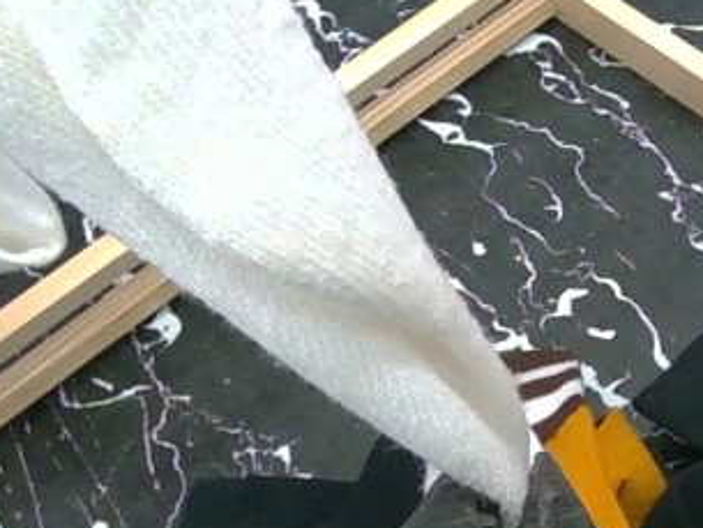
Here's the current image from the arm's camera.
[INFO] sensor-to-white sock @ x=144, y=88 distance: 9.9 centimeters
[INFO] closest to lens, the point at x=291, y=153 or the point at x=379, y=466: The point at x=291, y=153
[INFO] the point at x=192, y=413 camera distance: 42.1 centimeters
[INFO] depth of the point at x=409, y=404: 11.3 centimeters
